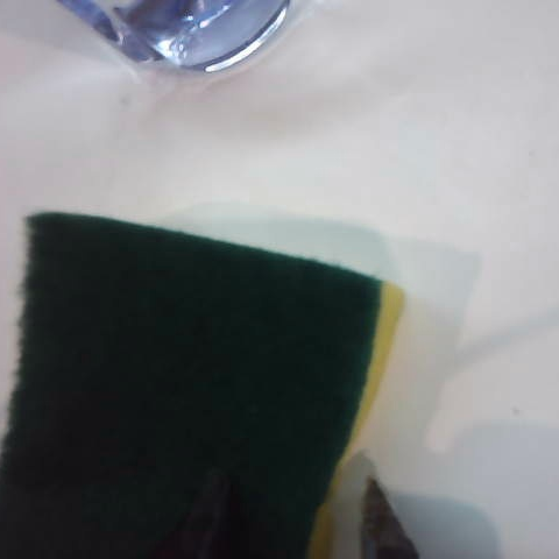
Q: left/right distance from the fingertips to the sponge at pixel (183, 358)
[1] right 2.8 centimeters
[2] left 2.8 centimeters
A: 2
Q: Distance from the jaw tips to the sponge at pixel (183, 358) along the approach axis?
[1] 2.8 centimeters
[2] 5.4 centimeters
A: 1
